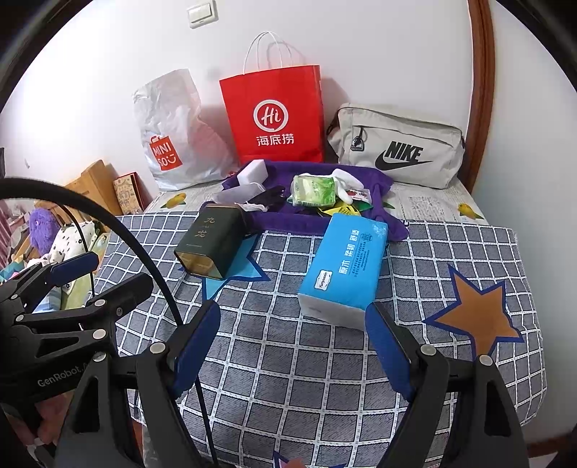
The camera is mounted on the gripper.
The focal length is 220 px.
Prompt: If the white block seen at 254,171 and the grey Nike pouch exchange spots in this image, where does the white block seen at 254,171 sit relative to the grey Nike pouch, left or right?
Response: Right

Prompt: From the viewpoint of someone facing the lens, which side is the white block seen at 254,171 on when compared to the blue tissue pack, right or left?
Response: Right

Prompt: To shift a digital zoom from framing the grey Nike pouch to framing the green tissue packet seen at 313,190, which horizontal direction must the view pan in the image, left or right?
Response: Left

